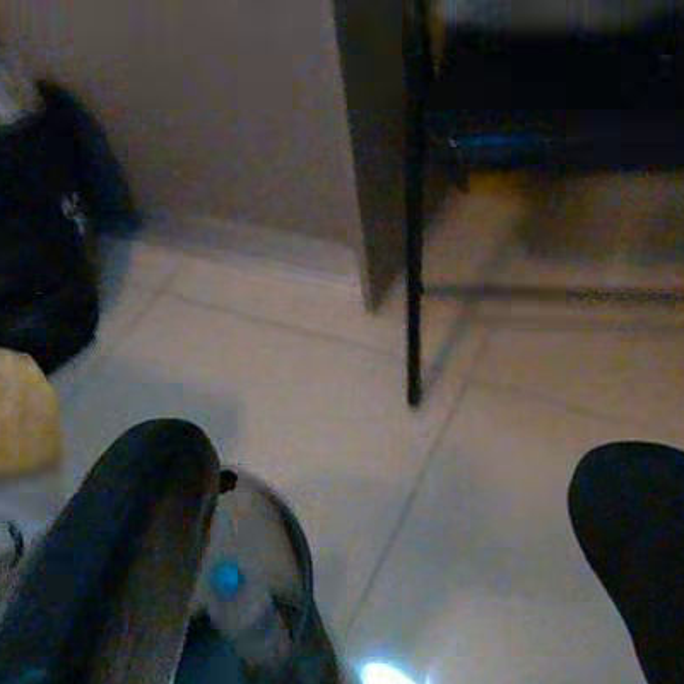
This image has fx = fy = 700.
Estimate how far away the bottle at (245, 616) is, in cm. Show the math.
Physical size ≈ 5.7 cm
Edge pixels: (224, 634), (270, 595)
Size in pixels = sqrt((270 - 224)^2 + (634 - 595)^2) = 60 px
Depth = focal length * physical size / size in pixels = 700 * 5.7 / 60 = 66.5 cm
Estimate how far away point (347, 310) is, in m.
1.081
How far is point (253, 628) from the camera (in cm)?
67.6
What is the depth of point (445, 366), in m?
0.999
